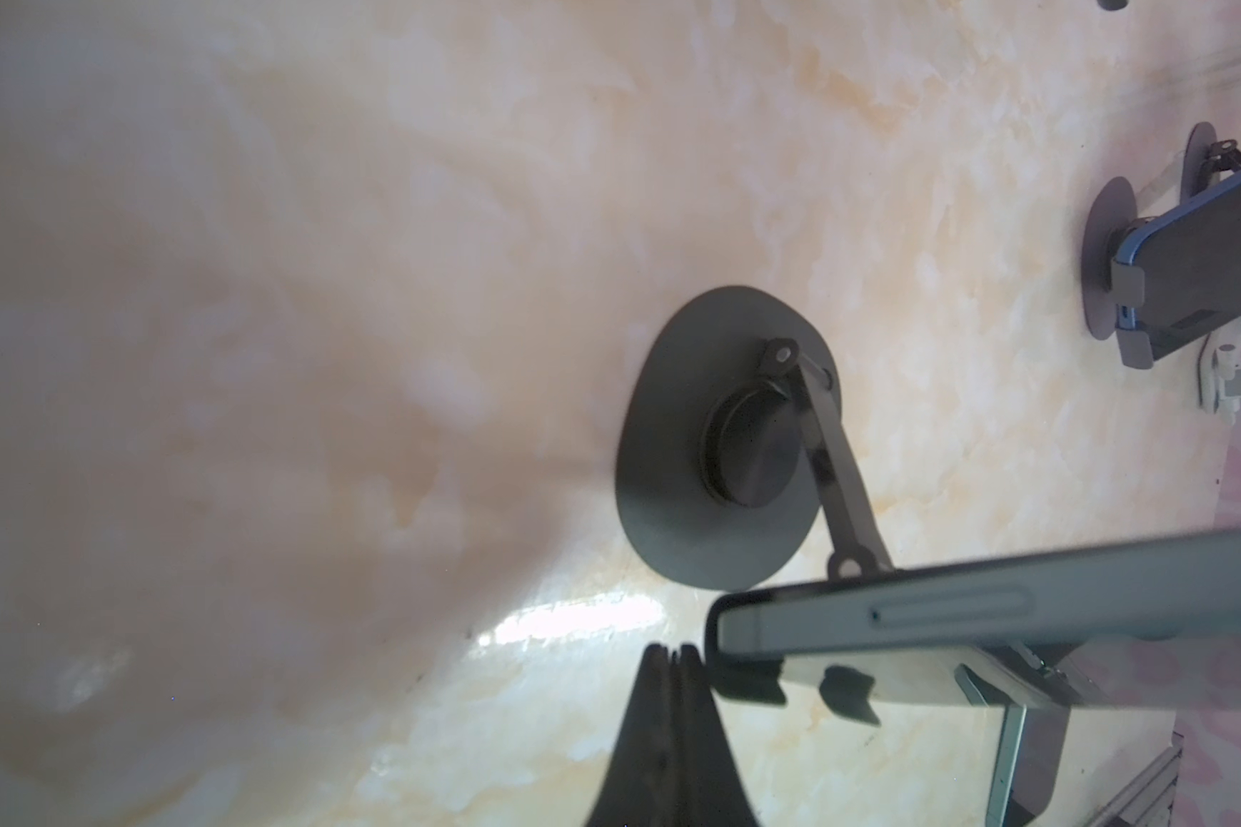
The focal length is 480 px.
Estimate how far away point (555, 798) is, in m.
0.122
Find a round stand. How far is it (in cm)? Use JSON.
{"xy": [716, 495], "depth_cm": 13.8}
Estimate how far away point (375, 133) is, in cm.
8.8
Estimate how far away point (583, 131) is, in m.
0.108
